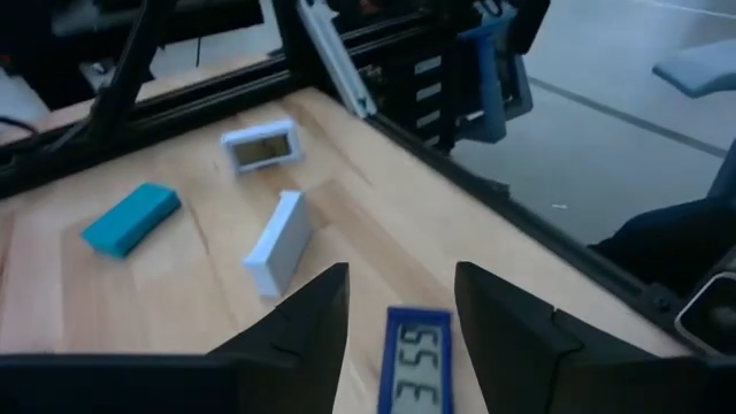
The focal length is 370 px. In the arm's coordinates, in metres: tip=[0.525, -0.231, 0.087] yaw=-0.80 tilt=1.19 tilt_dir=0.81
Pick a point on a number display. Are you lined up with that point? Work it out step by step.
Number display: at (416, 367)
Going straight down, the gripper lands at: (411, 396)
Error right in the picture ≈ 0.004 m
Error up in the picture ≈ 0.013 m
Picture right, in the arm's axes = (cos(yaw), sin(yaw)) = (cos(-0.80), sin(-0.80)) = (0.697, -0.717)
Picture up, in the arm's axes = (-sin(yaw), cos(yaw)) = (0.717, 0.697)
Move = error right × picture right + error up × picture up = 0.004 × (0.697, -0.717) + 0.013 × (0.717, 0.697) = (0.012, 0.006) m
Target = tip + move = (0.525, -0.231) + (0.012, 0.006) = (0.537, -0.225) m
Length of the move = √(0.012² + 0.006²) = 0.013 m
Lined up (within 0.02 m)? 0.013 < 0.02, so yes
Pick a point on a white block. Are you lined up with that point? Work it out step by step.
White block: at (278, 240)
Going straight down, the gripper lands at: (411, 396)
Error right in the picture ≈ -0.071 m
Error up in the picture ≈ 0.082 m
Picture right, in the arm's axes = (cos(yaw), sin(yaw)) = (cos(-0.80), sin(-0.80)) = (0.697, -0.717)
Picture up, in the arm's axes = (-sin(yaw), cos(yaw)) = (0.717, 0.697)
Move = error right × picture right + error up × picture up = -0.071 × (0.697, -0.717) + 0.082 × (0.717, 0.697) = (0.009, 0.108) m
Target = tip + move = (0.525, -0.231) + (0.009, 0.108) = (0.534, -0.123) m
Length of the move = √(0.009² + 0.108²) = 0.108 m
Lined up (within 0.02 m)? 0.108 ≥ 0.02, so no
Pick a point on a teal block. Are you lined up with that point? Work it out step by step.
Teal block: at (130, 219)
Going straight down, the gripper lands at: (411, 396)
Error right in the picture ≈ -0.196 m
Error up in the picture ≈ 0.129 m
Picture right, in the arm's axes = (cos(yaw), sin(yaw)) = (cos(-0.80), sin(-0.80)) = (0.697, -0.717)
Picture up, in the arm's axes = (-sin(yaw), cos(yaw)) = (0.717, 0.697)
Move = error right × picture right + error up × picture up = -0.196 × (0.697, -0.717) + 0.129 × (0.717, 0.697) = (-0.044, 0.230) m
Target = tip + move = (0.525, -0.231) + (-0.044, 0.230) = (0.481, -0.001) m
Length of the move = √((-0.044)² + 0.230²) = 0.234 m
Lined up (within 0.02 m)? 0.234 ≥ 0.02, so no
